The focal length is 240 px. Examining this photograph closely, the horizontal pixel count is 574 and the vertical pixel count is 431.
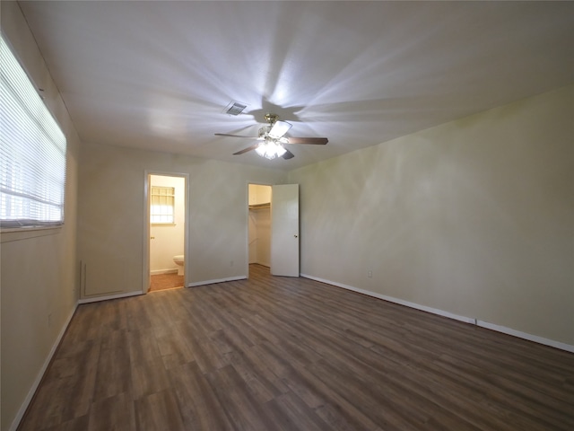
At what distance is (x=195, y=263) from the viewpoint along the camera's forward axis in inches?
178

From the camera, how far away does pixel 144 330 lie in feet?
8.86

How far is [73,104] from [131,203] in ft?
5.98

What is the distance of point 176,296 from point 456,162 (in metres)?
4.54

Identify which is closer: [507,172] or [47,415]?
[47,415]

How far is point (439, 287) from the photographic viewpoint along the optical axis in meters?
3.11

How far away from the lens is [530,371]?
6.37ft

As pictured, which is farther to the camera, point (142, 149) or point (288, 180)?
point (288, 180)

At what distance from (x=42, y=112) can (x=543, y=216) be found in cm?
458

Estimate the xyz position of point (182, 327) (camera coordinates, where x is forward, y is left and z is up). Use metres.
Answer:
(2.79, 1.24, -1.32)

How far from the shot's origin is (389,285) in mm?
3666

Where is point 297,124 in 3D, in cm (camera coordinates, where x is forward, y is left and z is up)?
(304, -13, 117)

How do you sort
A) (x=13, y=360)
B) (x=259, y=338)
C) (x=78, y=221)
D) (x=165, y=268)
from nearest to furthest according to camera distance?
(x=13, y=360)
(x=259, y=338)
(x=78, y=221)
(x=165, y=268)

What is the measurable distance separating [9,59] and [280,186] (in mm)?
4348

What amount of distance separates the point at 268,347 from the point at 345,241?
2.54m

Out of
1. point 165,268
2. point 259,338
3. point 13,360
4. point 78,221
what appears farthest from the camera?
point 165,268

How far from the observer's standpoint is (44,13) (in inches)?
56.1

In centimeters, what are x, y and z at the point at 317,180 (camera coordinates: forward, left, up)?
(502, -64, 75)

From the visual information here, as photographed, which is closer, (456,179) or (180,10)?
(180,10)

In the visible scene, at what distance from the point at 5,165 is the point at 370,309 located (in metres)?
3.77

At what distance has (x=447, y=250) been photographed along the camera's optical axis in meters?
3.03

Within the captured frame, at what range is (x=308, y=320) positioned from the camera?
297 cm

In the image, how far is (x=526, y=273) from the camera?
8.02ft
